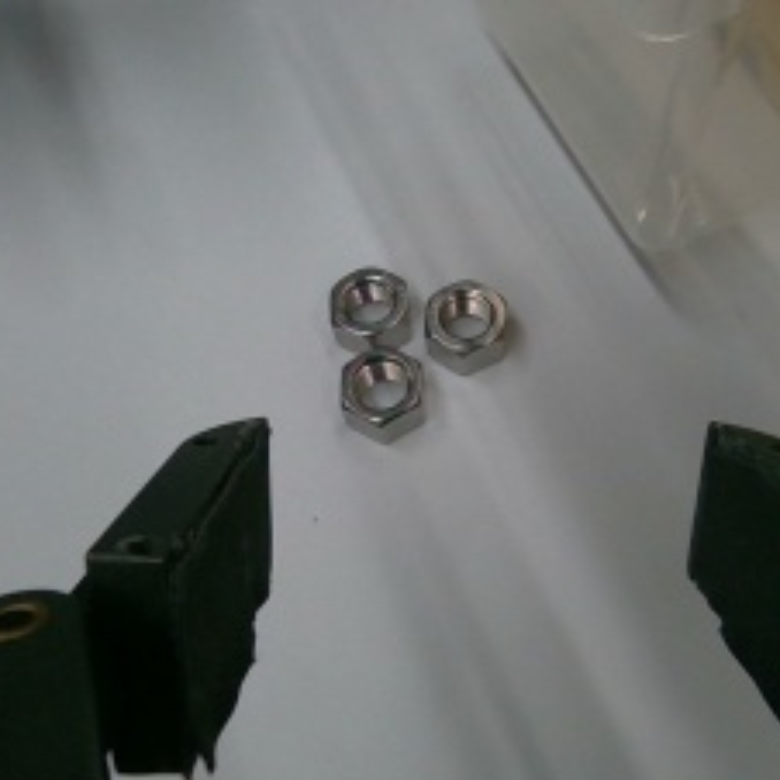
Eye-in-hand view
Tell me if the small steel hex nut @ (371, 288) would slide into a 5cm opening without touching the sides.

yes

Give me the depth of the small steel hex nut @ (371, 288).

20.9cm

